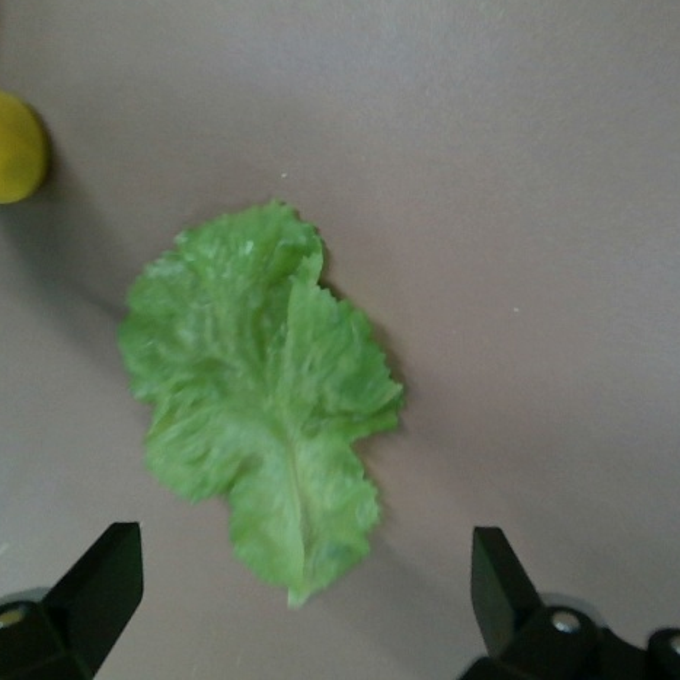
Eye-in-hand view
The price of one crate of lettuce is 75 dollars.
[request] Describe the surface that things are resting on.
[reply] A plain, smooth greyish-brown surface.
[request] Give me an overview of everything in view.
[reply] A bright green, ruffled lettuce leaf lies on a plain greyish-brown surface. Part of a rounded yellow object shows at the left edge. The two black fingers of a gripper reach in from the bottom corners.
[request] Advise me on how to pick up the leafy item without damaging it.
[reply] Grip it lightly near the thicker stem end so the thin, ruffled edges don't tear.
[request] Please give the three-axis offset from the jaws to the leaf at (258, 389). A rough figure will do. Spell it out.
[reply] Two centimetres left, three centimetres up, six centimetres forward.
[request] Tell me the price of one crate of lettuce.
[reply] One crate of lettuce costs 75 dollars.
